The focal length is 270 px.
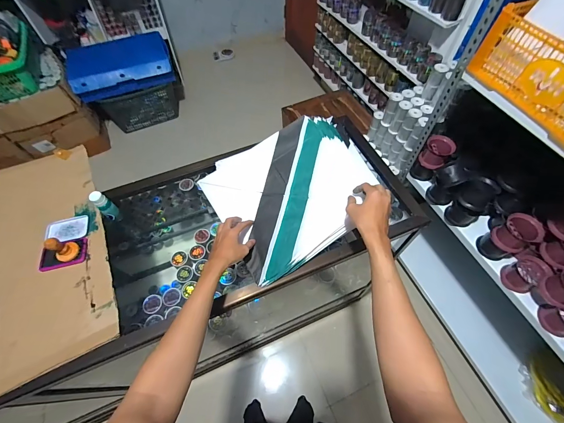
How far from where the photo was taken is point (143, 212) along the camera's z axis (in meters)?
1.427

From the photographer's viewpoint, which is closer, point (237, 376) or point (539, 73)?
point (539, 73)

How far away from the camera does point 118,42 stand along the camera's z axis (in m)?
1.994

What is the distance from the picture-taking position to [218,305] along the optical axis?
0.613 metres

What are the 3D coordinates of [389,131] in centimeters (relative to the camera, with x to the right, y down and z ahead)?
(50.5, -37.3, 126.6)

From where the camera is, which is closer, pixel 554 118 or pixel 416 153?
pixel 554 118

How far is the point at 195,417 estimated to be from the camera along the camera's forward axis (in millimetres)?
1242

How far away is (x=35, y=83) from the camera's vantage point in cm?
168.2

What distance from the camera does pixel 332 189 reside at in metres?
0.685

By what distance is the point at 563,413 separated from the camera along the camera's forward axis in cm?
115.2

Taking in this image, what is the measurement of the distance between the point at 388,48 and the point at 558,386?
1.771 meters

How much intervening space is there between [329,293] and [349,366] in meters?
0.433

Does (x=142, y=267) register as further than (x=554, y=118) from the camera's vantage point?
Yes

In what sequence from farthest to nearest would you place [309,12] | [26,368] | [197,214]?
[309,12] → [197,214] → [26,368]

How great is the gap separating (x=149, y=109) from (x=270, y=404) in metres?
2.208

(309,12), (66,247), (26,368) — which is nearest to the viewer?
(26,368)

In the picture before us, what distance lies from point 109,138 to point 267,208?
213.9 cm

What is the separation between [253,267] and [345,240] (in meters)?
0.232

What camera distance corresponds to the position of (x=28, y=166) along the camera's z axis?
818mm

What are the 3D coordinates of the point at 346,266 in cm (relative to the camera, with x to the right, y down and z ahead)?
(27.0, 23.0, 113.5)

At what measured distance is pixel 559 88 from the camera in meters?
0.622

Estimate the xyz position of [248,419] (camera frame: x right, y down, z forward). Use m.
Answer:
(-0.153, 0.955, 1.241)

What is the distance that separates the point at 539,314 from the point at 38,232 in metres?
1.514
